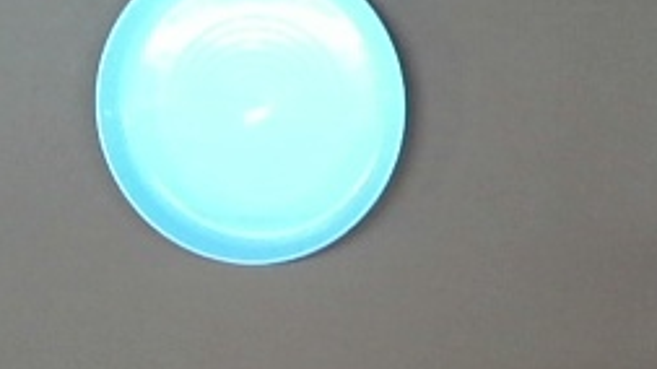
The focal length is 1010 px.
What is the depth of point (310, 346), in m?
0.632
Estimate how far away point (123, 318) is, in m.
0.638
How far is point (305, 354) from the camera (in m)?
0.633
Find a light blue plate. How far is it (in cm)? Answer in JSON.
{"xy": [250, 84], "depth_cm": 60.1}
